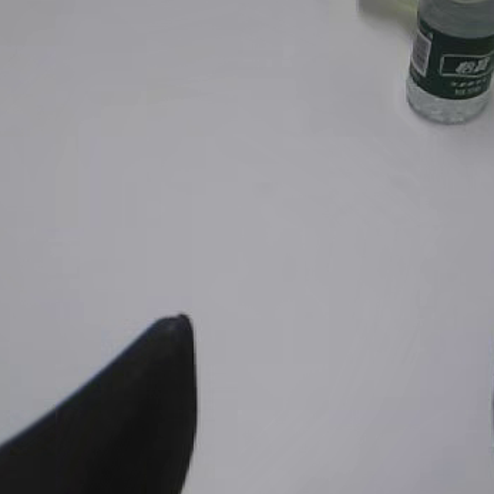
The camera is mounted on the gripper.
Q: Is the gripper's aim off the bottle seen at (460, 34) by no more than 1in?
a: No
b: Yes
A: a
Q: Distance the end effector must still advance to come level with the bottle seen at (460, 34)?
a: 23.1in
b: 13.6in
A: b
